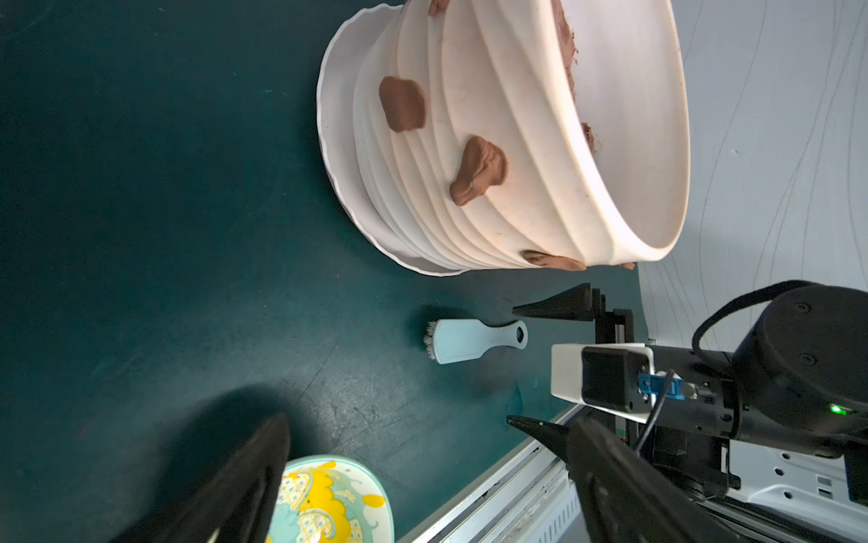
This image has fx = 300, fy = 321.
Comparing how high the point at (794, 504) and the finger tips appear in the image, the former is lower.
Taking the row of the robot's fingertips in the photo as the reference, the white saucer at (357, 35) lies above it.
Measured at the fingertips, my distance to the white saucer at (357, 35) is 251 millimeters.
